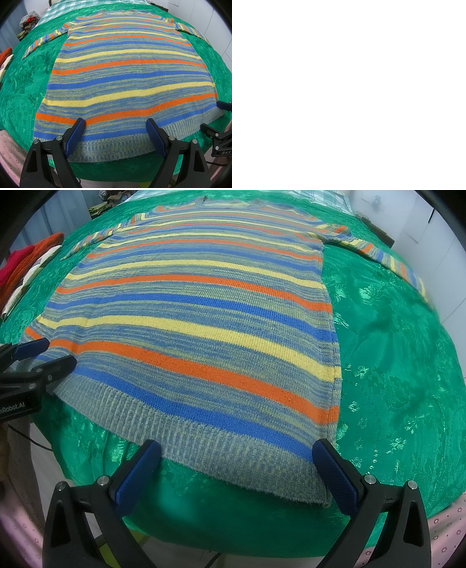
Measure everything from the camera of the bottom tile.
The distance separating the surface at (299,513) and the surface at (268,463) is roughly 39 millimeters.
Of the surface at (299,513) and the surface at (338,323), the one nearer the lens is the surface at (299,513).
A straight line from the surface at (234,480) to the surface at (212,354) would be 77 millimeters long.
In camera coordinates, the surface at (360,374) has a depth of 112 millimeters.
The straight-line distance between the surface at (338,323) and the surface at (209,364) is 109 millimeters.
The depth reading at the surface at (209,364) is 112 millimeters.
